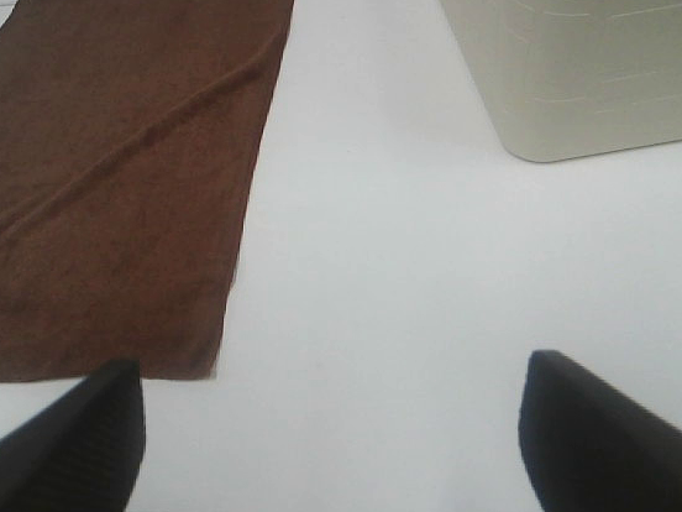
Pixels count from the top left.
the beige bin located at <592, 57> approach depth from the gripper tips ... 303 millimetres
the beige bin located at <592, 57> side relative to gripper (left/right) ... right
